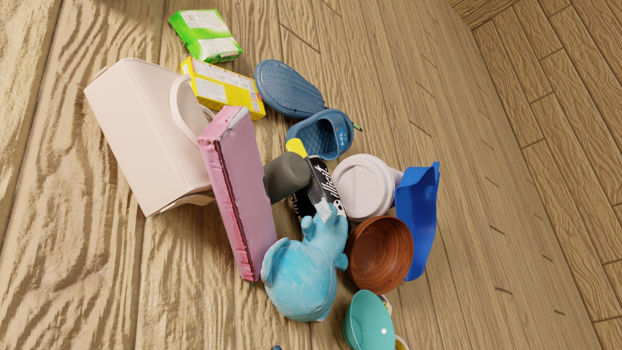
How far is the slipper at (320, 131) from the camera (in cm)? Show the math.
Edge pixels: (286, 134), (353, 134)
True span parallel to the image plane ≈ 13.3 cm
Apparent span = 353 - 286 = 67 px
Focal length ≈ 450 px
Distance from the camera = focal length × true span / apparent span = 450 × 13.3 / 67 = 89.3 cm
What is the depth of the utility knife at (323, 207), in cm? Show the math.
Edge pixels: (288, 140), (324, 221)
True span parallel to the image plane ≈ 13.8 cm
Apparent span = √((324 - 288)² + (221 - 140)²) = 89 px
Distance from the camera = focal length × true span / apparent span = 450 × 13.8 / 89 = 69.8 cm
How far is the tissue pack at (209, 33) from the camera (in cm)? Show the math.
Edge pixels: (189, 10), (224, 62)
True span parallel to the image plane ≈ 10.9 cm
Apparent span = √((224 - 189)² + (62 - 10)²) = 63 px
Distance from the camera = focal length × true span / apparent span = 450 × 10.9 / 63 = 77.9 cm
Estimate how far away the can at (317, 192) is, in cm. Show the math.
Edge pixels: (314, 155), (338, 214)
True span parallel to the image plane ≈ 11.1 cm
Apparent span = √((338 - 314)² + (214 - 155)²) = 64 px
Distance from the camera = focal length × true span / apparent span = 450 × 11.1 / 64 = 78.0 cm
